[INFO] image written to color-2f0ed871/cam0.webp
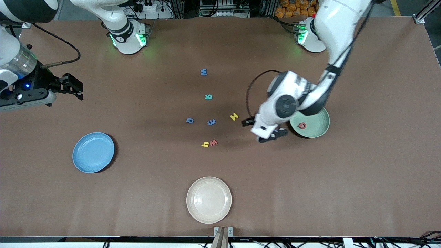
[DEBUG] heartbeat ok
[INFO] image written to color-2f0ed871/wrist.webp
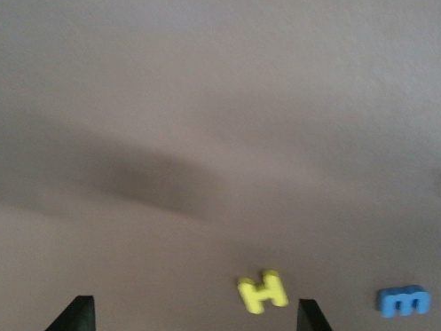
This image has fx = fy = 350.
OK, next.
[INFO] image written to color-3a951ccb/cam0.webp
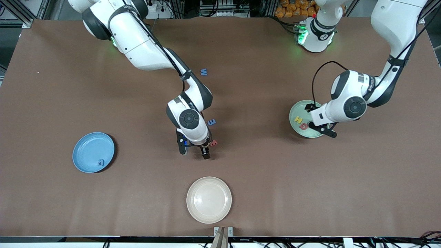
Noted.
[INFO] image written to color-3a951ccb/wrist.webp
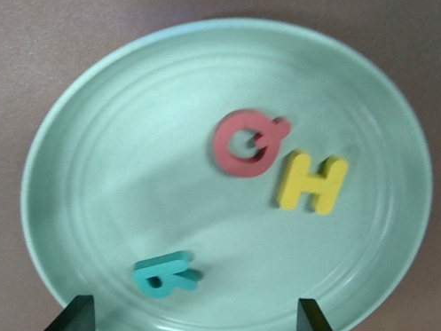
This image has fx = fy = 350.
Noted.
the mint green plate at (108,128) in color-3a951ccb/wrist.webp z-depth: 16.7cm
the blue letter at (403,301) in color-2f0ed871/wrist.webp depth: 26.6cm
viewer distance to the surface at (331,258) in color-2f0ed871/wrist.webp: 26.0cm
